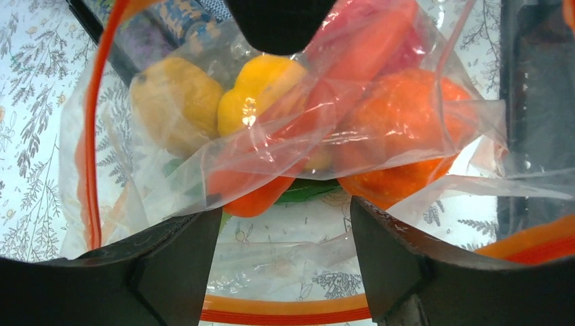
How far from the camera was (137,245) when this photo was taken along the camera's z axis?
8.3 cm

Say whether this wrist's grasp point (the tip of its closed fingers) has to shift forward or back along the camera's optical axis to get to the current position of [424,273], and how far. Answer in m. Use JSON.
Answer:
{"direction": "back", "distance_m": 0.080}

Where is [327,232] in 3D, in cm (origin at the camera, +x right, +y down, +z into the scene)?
(2.8, 4.9, 21.7)

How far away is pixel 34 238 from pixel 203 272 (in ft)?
0.902

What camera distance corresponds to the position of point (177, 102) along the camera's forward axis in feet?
0.626

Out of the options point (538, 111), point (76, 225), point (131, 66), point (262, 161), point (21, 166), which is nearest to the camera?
point (262, 161)

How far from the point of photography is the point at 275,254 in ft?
0.729

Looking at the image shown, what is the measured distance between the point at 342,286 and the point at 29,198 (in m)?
0.328

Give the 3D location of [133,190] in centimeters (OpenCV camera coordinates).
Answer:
(-13.9, 2.2, 26.1)

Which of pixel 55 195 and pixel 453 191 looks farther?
pixel 55 195

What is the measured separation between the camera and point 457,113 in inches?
5.73

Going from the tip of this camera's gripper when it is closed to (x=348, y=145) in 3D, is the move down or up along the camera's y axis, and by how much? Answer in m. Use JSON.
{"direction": "up", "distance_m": 0.028}

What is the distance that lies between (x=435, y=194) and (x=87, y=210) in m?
0.306

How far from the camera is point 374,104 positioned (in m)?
0.137

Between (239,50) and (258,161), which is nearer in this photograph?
(258,161)

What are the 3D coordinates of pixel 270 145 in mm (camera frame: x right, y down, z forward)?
(-8, -10, 134)

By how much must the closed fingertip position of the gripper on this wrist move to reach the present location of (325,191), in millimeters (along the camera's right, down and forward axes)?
(30, 0, 74)

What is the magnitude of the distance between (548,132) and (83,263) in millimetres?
261

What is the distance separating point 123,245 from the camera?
83 mm

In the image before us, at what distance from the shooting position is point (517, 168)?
0.639ft

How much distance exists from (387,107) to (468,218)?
0.114 m

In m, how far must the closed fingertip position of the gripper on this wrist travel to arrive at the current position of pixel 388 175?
0.058

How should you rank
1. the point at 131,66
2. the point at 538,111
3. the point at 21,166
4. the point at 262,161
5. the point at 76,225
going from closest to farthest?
1. the point at 262,161
2. the point at 538,111
3. the point at 131,66
4. the point at 76,225
5. the point at 21,166

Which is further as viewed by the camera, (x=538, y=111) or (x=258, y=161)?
(x=538, y=111)

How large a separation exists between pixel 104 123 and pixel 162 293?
0.918ft

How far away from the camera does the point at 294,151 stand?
132 mm

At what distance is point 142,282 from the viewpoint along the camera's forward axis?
70 mm
